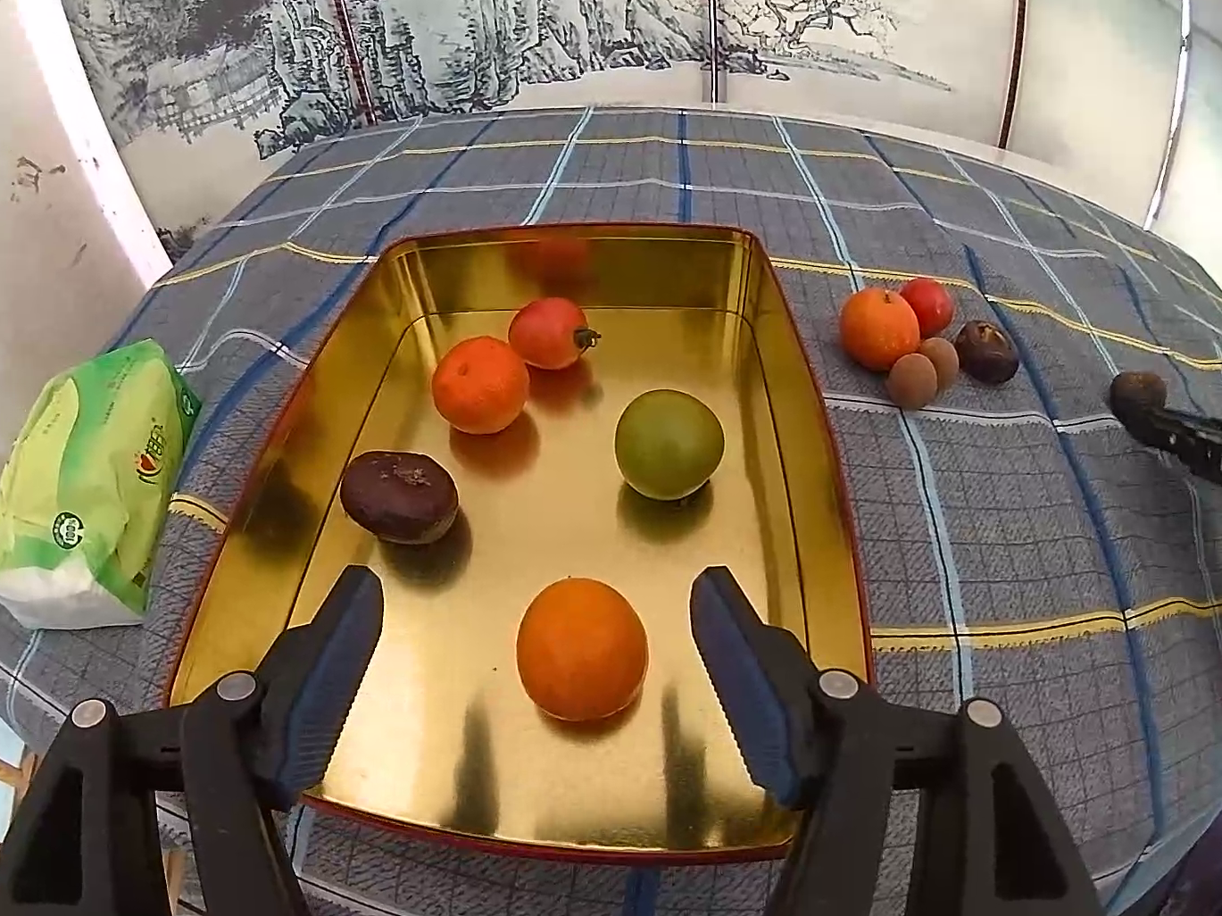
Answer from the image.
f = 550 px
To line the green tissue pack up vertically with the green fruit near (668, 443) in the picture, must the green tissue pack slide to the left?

no

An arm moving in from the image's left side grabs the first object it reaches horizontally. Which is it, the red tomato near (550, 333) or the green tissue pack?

the green tissue pack

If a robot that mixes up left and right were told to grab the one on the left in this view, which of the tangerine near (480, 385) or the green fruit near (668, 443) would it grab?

the green fruit

